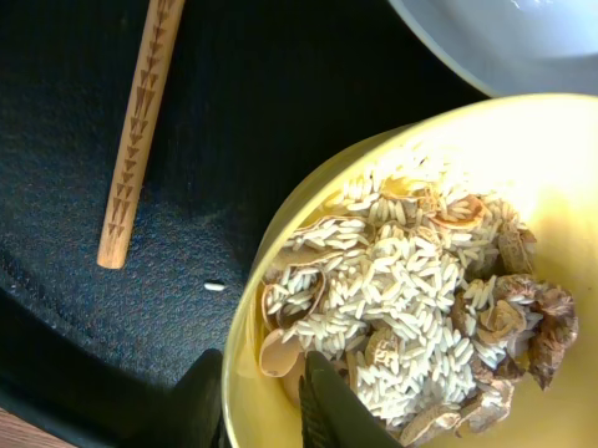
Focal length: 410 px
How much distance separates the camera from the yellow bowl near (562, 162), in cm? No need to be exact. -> 11 centimeters
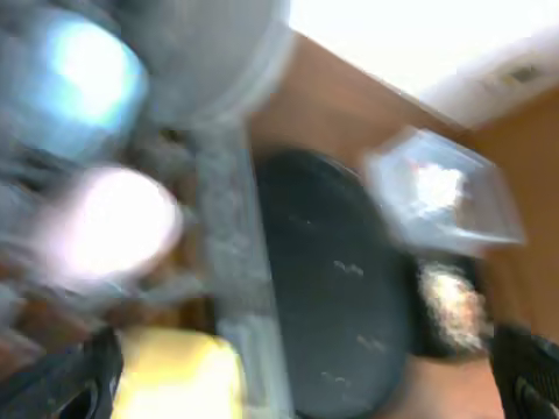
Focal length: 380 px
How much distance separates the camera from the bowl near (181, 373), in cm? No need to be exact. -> 28 centimeters
